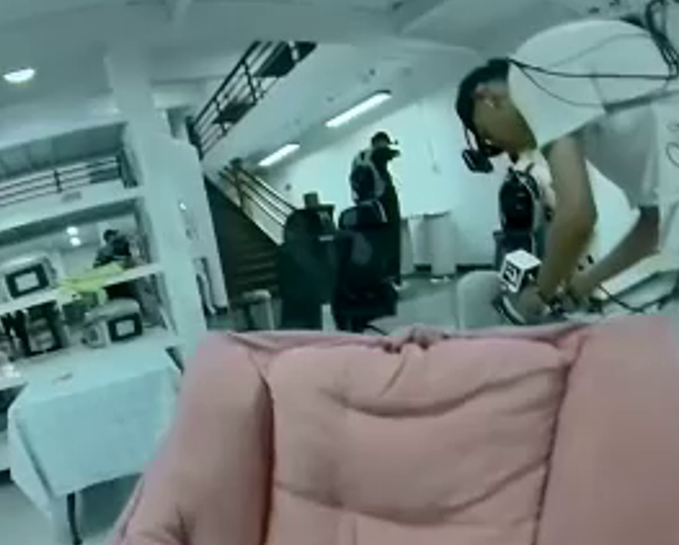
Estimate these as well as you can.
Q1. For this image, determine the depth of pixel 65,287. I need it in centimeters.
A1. 158 cm

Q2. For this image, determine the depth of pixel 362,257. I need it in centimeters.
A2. 262 cm

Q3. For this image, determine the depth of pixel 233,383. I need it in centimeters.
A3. 49 cm

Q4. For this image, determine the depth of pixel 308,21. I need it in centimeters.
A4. 305 cm

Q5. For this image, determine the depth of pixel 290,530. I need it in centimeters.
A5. 42 cm

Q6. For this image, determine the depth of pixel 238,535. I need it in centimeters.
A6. 40 cm

